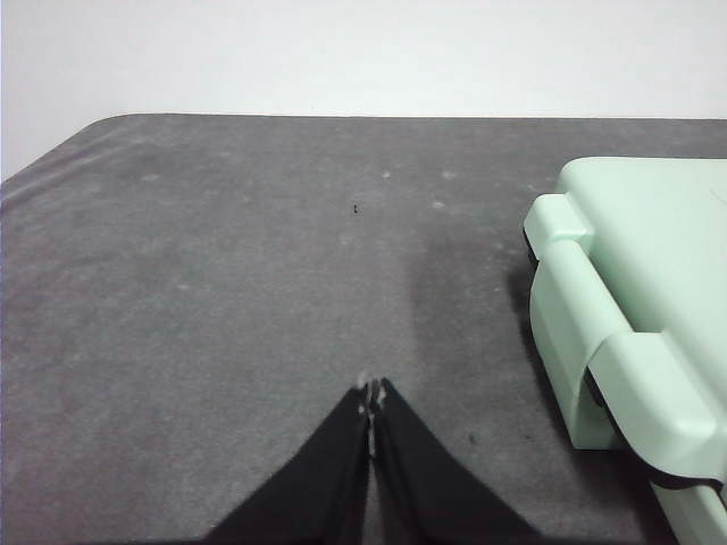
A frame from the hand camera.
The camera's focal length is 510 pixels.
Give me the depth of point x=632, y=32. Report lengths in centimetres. Roughly 63.6 centimetres.
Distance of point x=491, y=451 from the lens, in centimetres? Estimated at 24.8 centimetres.
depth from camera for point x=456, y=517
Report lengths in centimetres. Point x=456, y=517 sits about 7.0 centimetres away.
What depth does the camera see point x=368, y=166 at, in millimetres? Depth: 550 millimetres.
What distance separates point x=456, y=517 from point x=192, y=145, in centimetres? Estimated: 60.4 centimetres.
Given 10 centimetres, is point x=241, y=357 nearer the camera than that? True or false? False.
